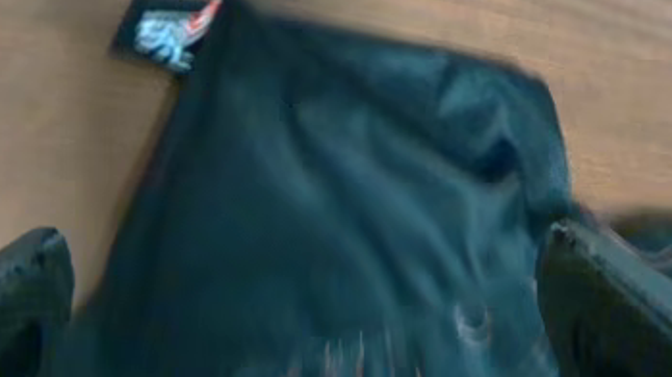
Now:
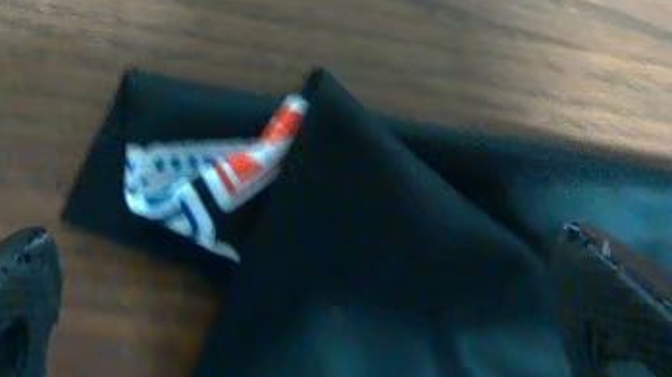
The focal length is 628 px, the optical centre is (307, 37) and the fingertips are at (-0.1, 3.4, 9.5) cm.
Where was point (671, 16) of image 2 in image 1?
out of view
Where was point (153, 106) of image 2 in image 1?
[152, 1]
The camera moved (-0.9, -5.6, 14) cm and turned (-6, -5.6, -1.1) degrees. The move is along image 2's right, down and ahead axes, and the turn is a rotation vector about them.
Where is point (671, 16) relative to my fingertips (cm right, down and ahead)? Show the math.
Match in image 1: out of view, so can't triangulate
Estimated depth: about 16.0 cm
Right of the camera = (x - centre x) * depth / focal length = (671 - 307) * 16.0 / 628 = 9.3 cm
Down from the camera = (y - centre y) * depth / focal length = (16 - 37) * 16.0 / 628 = -0.5 cm
Offset = (right, down, depth) - fingertips = (9.3, -0.5, 16.0) - (-0.1, 3.4, 9.5) = (9.4, -3.9, 6.5) cm
Is that point where the fingertips would close? no
